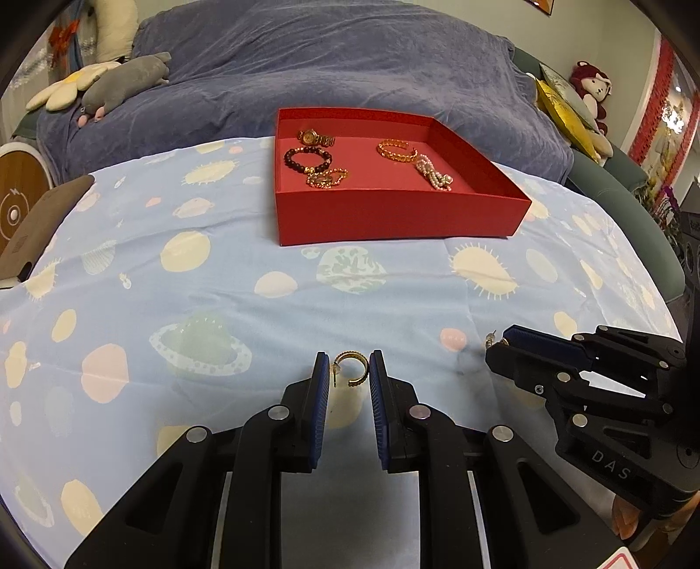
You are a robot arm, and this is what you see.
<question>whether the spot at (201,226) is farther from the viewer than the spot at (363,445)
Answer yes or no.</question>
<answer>Yes</answer>
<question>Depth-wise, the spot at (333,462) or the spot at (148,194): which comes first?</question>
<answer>The spot at (333,462)</answer>
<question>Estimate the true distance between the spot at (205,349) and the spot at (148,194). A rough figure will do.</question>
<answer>22cm</answer>
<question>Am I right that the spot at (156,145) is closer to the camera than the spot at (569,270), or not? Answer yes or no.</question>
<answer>No</answer>
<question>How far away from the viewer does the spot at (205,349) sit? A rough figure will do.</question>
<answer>14cm</answer>
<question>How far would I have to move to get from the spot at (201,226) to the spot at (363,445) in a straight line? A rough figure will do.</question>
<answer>21cm</answer>
